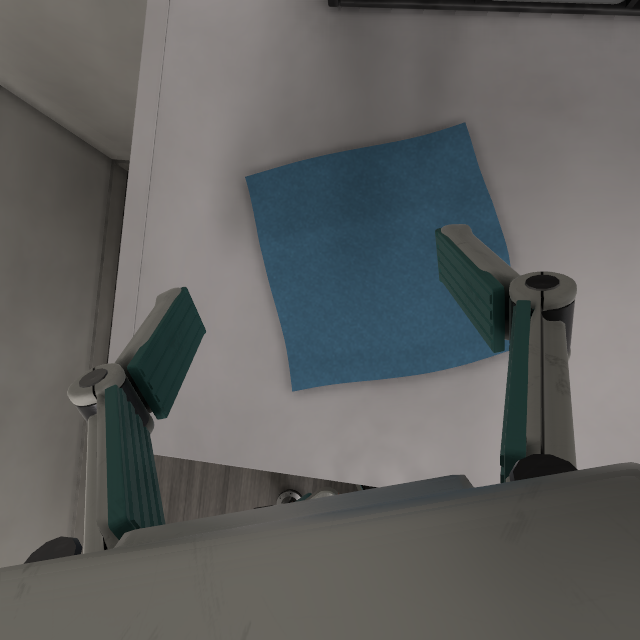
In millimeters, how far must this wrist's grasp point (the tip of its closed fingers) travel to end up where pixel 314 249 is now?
125

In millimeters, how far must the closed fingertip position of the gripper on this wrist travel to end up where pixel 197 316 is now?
55

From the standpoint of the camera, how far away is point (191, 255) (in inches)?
11.96

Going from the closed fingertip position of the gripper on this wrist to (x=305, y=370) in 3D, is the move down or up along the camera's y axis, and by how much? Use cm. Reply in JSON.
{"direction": "down", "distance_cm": 4.6}

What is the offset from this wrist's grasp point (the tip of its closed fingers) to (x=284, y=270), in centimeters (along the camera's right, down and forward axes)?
(-2.3, -2.4, 12.0)

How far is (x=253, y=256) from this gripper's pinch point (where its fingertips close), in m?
0.140

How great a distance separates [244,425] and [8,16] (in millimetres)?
907

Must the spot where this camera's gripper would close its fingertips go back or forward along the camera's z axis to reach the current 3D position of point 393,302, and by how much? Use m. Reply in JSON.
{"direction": "forward", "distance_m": 0.113}

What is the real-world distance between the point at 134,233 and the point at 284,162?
0.124 metres

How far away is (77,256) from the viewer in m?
1.311

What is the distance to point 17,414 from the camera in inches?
44.96

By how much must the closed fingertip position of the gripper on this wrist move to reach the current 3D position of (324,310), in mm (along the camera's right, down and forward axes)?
(6, 4, 118)

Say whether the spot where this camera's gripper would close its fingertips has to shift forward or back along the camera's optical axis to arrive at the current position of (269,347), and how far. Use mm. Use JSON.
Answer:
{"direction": "forward", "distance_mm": 125}

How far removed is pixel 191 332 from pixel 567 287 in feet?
0.453

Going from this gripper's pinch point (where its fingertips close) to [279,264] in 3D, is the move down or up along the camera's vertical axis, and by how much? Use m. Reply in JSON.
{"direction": "up", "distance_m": 0.029}

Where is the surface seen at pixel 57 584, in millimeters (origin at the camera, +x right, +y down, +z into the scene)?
(-33, 34, 52)

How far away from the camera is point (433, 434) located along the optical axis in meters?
0.285

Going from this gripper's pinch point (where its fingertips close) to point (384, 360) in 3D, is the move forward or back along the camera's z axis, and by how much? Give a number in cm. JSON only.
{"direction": "forward", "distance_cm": 11.2}

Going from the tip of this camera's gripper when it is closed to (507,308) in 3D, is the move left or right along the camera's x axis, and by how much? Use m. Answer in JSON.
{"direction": "right", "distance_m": 0.062}

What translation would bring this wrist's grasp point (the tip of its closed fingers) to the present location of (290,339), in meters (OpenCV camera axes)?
(-0.018, 0.025, 0.118)
